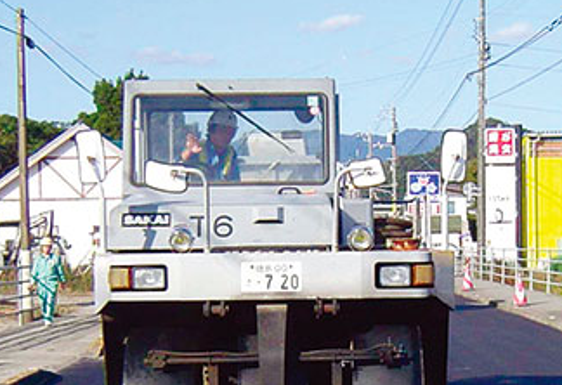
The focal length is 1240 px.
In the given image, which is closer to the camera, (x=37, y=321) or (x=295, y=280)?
(x=295, y=280)

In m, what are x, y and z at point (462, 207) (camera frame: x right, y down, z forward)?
(1.97, 0.16, 13.42)

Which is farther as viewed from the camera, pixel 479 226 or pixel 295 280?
pixel 479 226

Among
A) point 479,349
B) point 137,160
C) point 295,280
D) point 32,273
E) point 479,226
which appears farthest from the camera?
point 479,226

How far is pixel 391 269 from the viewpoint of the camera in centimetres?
738

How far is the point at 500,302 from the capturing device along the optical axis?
31057 mm

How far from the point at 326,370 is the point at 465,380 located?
6.95 metres

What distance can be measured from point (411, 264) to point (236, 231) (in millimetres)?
1449

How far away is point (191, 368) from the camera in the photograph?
783 centimetres

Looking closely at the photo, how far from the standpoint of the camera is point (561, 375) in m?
15.2

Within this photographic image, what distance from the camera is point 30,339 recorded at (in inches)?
925

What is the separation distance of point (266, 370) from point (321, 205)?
4.67 ft

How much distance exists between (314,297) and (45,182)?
46012 mm

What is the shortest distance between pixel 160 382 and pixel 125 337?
0.57 m

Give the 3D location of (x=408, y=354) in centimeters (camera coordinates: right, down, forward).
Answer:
(80, 102, 777)

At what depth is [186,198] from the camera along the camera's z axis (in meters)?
8.81

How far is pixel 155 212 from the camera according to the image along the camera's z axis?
847cm

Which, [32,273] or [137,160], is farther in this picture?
[32,273]

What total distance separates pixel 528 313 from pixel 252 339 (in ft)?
65.6

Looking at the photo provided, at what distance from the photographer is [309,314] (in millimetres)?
7779

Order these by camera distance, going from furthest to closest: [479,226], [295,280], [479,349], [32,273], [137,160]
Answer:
[479,226], [32,273], [479,349], [137,160], [295,280]

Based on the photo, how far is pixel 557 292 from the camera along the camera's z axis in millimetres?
33514

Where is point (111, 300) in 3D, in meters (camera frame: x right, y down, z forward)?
(-1.00, 0.64, 7.41)
